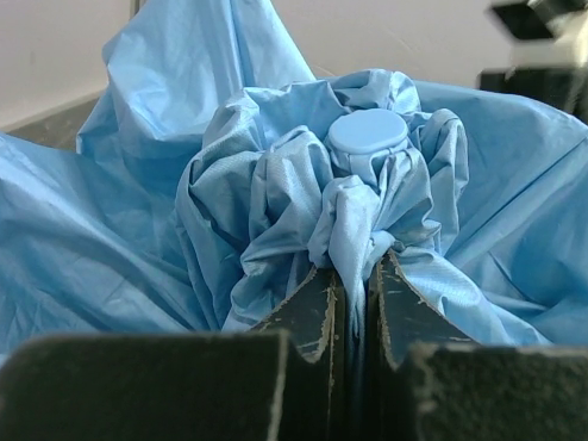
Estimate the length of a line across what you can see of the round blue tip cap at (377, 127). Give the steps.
Real size: about 2.3 cm
Edges: (330, 141), (404, 120)
Size in pixels = sqrt((404 - 330)^2 + (141 - 120)^2) = 77 px
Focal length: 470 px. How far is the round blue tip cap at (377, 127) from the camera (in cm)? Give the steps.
Distance from the camera = focal length * real size / size in pixels = 470 * 2.3 / 77 = 14.0 cm
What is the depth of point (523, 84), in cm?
31.2
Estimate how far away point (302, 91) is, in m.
0.15
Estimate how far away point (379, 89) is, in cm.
14.9
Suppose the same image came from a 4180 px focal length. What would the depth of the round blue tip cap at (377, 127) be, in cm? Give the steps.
Distance from the camera = focal length * real size / size in pixels = 4180 * 2.3 / 77 = 124.9 cm
